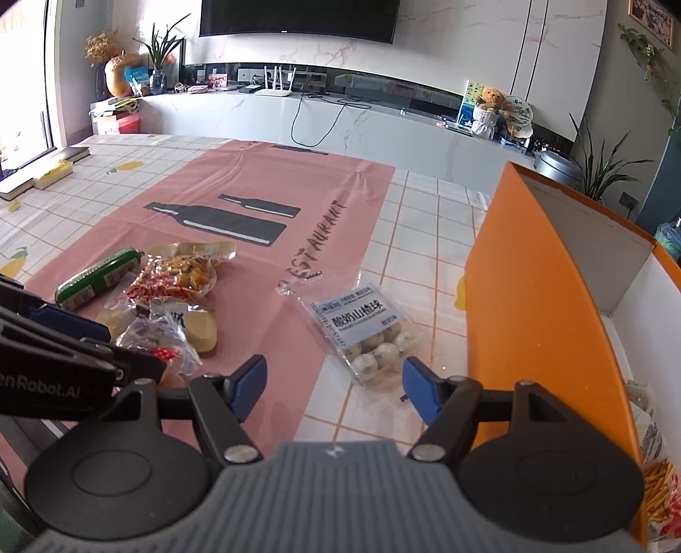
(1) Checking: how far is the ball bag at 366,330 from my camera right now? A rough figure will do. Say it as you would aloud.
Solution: twenty centimetres
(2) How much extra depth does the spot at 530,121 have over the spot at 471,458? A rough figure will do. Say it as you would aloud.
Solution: one hundred thirty centimetres
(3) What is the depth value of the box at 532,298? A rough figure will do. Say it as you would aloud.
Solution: fourteen centimetres
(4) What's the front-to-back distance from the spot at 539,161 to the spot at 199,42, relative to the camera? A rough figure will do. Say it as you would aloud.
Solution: twenty-five centimetres
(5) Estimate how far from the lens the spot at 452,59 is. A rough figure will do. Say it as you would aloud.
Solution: one hundred thirty-three centimetres
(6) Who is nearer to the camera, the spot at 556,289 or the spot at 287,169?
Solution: the spot at 556,289
